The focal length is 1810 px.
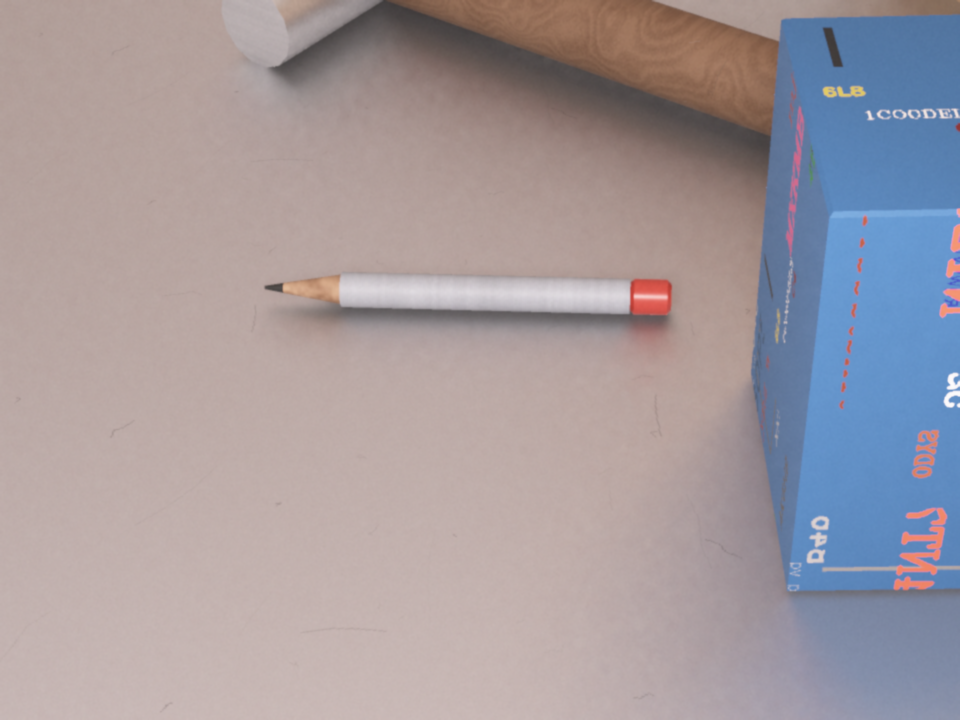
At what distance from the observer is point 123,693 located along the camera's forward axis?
13.97 inches

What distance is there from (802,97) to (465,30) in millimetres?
228

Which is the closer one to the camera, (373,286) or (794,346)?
(794,346)

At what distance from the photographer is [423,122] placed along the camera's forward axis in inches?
20.21

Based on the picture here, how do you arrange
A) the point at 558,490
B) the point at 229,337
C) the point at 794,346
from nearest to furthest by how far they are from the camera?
the point at 794,346, the point at 558,490, the point at 229,337

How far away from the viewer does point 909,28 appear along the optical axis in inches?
14.11

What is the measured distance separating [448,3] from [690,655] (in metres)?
0.25

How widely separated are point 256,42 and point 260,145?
0.149 feet

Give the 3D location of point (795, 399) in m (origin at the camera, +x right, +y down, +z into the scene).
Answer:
(0.061, 0.008, 0.354)

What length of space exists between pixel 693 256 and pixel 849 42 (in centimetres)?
11.3

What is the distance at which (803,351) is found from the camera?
34.2 cm

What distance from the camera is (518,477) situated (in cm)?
39.9

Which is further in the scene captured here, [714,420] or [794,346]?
[714,420]

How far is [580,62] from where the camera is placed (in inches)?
20.49

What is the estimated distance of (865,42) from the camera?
35.5 centimetres

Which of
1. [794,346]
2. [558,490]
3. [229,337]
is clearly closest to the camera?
[794,346]

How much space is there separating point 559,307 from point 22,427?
0.13 meters

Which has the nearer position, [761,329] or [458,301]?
[761,329]

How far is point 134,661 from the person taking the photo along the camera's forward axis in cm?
36.1

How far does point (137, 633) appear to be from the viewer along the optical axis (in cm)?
36.7

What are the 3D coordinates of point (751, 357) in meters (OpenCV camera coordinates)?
(0.064, -0.001, 0.429)

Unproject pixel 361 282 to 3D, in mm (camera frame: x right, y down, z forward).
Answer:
(-29, -19, 442)

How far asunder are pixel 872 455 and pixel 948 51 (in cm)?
8.0
